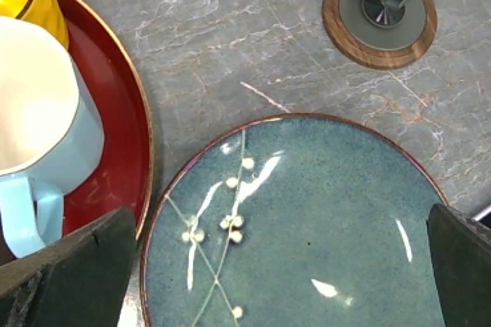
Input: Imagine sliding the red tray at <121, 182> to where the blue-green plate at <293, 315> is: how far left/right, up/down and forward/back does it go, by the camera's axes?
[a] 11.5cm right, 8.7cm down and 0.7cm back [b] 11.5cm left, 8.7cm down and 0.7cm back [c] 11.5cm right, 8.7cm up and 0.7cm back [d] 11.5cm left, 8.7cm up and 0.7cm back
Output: a
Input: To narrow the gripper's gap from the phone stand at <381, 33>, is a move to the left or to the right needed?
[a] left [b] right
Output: b
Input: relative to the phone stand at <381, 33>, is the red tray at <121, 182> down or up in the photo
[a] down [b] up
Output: a
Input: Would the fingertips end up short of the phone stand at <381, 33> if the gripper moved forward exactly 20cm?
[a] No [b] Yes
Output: b
